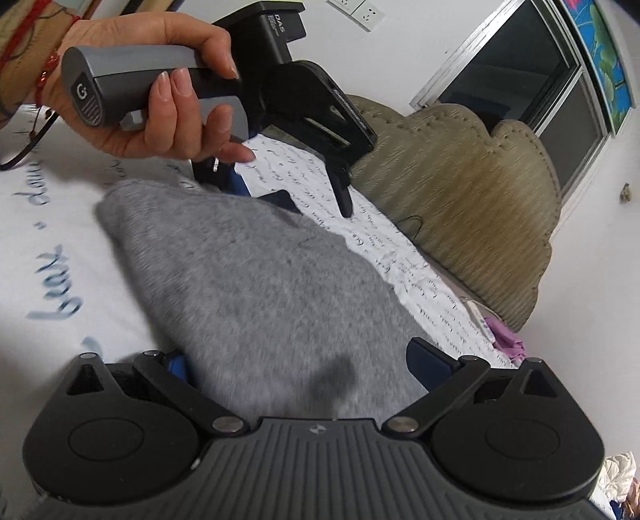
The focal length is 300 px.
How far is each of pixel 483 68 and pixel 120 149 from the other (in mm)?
4143

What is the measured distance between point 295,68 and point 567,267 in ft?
7.655

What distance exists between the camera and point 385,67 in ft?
2.651

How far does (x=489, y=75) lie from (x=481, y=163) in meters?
2.819

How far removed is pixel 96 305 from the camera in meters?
0.102

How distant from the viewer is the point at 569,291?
5.248ft

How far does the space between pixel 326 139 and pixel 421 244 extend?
1082 millimetres

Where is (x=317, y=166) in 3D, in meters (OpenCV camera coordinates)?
(0.002, -0.243, 0.687)

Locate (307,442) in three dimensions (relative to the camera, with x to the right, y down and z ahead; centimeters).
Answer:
(-0.2, 3.4, 5.1)

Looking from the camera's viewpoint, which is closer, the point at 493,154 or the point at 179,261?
the point at 179,261

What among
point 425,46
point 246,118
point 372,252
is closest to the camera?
point 246,118

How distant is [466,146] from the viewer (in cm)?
95.7

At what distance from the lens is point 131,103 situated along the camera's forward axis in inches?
4.21

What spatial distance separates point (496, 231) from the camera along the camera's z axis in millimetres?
1221

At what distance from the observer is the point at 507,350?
856mm

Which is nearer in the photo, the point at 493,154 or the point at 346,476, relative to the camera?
the point at 346,476

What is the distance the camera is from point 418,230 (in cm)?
114.6

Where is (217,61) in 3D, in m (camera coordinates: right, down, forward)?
(-0.057, -0.117, 0.133)

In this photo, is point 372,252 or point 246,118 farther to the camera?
point 372,252

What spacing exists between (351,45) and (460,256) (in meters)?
1.006

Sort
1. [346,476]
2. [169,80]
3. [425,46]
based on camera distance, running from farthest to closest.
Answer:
[425,46]
[169,80]
[346,476]

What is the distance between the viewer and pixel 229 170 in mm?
253

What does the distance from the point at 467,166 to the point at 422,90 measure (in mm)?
341
